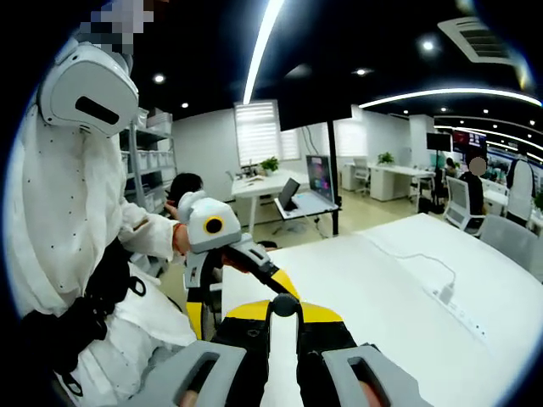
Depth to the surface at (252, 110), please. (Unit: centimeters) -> Estimated at 393.9 cm.
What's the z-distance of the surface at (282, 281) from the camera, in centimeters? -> Its depth is about 21.9 cm.
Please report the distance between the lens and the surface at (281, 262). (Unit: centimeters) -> That's 64.0 cm.
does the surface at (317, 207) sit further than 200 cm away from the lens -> No
